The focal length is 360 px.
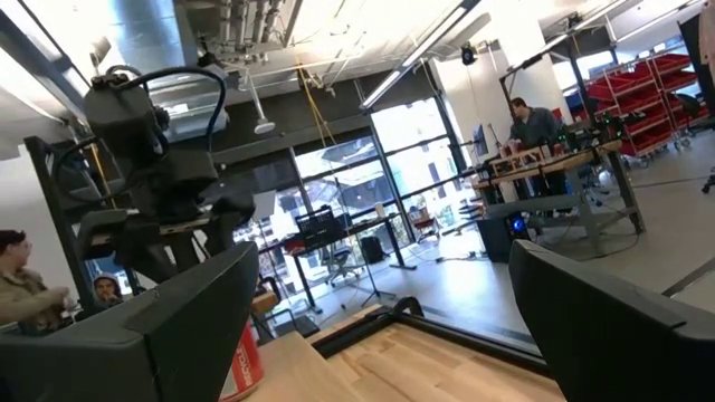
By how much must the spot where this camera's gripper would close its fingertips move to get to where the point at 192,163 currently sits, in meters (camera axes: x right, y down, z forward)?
(-0.177, -0.057, 0.263)

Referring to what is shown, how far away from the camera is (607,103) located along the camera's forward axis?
4264 mm

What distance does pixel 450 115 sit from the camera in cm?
504.6

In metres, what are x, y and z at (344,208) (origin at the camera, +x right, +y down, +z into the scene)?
(-0.151, 0.092, 4.886)

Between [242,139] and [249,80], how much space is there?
2.739ft

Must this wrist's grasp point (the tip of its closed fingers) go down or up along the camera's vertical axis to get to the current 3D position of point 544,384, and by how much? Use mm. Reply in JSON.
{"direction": "down", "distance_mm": 206}

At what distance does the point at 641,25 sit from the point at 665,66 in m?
0.606

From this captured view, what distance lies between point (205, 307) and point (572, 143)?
367.8cm

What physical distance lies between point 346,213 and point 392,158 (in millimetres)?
1007

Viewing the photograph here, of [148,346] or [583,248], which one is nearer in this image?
[148,346]

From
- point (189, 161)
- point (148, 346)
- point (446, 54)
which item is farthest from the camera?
point (446, 54)

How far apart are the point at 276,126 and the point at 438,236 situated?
8.648 feet

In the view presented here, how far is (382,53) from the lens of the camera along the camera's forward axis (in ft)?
15.178

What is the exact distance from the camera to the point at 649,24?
4448 mm

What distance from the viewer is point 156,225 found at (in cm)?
35.9

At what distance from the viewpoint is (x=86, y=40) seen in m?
2.805

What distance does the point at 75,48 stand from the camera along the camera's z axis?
2.799 meters

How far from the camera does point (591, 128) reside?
10.285ft

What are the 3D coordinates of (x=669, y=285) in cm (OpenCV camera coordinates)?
(189.0, 50.6, 217.5)

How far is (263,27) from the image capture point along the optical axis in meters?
3.205

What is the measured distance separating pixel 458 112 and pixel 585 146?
2069 mm

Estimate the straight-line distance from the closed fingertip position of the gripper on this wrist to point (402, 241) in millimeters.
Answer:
4885

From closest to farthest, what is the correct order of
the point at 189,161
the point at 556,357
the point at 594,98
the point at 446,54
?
the point at 556,357, the point at 189,161, the point at 594,98, the point at 446,54

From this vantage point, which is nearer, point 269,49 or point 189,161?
point 189,161

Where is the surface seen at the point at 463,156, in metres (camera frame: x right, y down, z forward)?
(1.462, -0.607, 4.992)

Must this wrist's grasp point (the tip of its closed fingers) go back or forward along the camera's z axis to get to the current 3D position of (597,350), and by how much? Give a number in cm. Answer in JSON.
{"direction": "back", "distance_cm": 3.6}

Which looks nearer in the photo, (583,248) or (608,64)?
(583,248)
